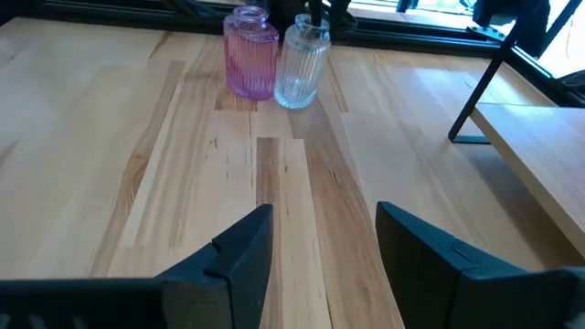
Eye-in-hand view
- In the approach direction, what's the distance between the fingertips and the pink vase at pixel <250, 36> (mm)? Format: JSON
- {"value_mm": 214}
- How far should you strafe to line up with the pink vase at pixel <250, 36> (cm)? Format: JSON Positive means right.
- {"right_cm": -5.6}
